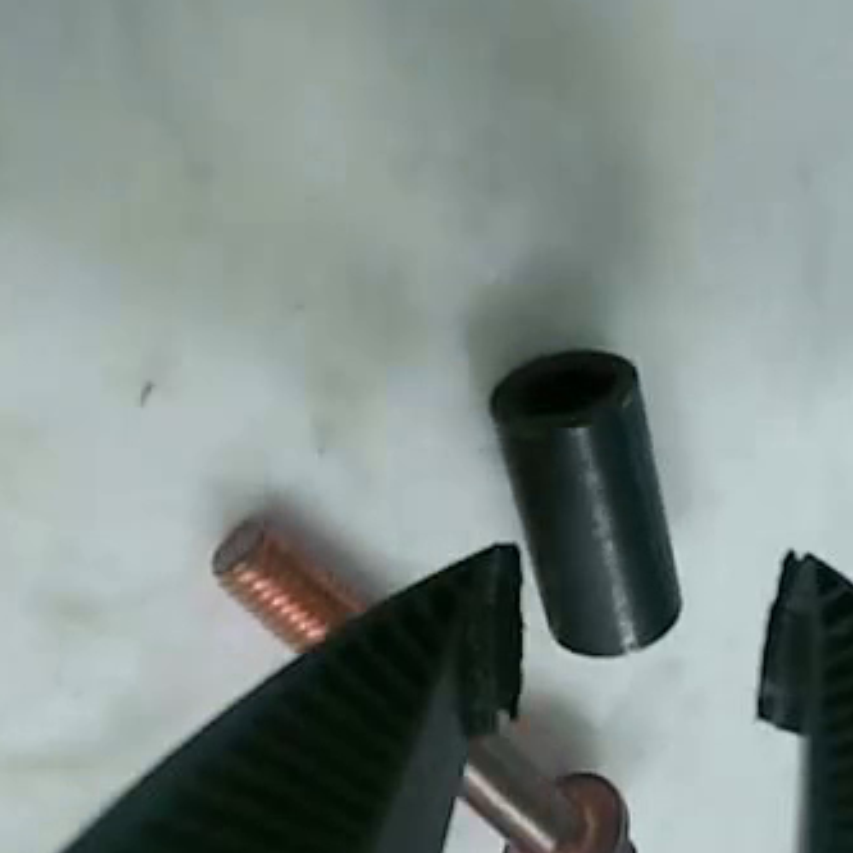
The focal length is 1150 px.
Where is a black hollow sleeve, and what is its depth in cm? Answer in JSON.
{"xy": [569, 418], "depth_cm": 15.9}
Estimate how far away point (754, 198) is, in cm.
17.3
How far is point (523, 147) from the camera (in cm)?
15.2
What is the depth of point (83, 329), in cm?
13.9
